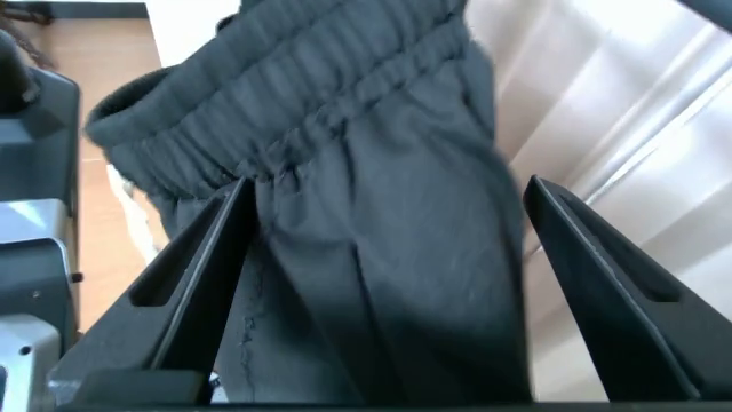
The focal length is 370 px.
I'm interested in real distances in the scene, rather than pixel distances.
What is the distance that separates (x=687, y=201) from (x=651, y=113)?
0.529 ft

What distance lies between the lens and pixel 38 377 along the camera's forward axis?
304 mm

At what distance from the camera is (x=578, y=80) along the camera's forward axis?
73.0cm

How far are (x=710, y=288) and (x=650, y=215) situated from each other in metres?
0.145

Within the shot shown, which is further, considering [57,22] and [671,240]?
[57,22]

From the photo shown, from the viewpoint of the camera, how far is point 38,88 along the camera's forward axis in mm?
450

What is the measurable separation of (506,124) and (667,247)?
1.410 feet

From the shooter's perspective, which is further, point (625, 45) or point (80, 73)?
point (80, 73)

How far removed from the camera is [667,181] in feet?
2.051

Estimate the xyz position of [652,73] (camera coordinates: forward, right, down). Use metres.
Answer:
(0.615, 0.495, -0.224)

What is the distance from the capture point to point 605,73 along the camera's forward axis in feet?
2.236

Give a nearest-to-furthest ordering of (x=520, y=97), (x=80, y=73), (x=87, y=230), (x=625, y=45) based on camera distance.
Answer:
(x=625, y=45) < (x=520, y=97) < (x=87, y=230) < (x=80, y=73)

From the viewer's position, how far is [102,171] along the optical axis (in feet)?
4.459

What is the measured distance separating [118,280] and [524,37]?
133.6 centimetres

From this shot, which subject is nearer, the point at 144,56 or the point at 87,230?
the point at 87,230

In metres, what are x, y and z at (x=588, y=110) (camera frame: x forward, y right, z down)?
(0.732, 0.457, -0.191)

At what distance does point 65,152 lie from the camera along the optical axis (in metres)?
0.427

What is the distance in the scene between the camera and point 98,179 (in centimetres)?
135.3

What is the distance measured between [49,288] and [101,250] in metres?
1.019

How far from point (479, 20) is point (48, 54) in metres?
1.899

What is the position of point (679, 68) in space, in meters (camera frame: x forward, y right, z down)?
(0.579, 0.510, -0.220)

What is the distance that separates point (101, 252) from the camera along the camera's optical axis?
1202 mm

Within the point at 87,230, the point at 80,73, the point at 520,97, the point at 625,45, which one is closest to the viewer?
the point at 625,45
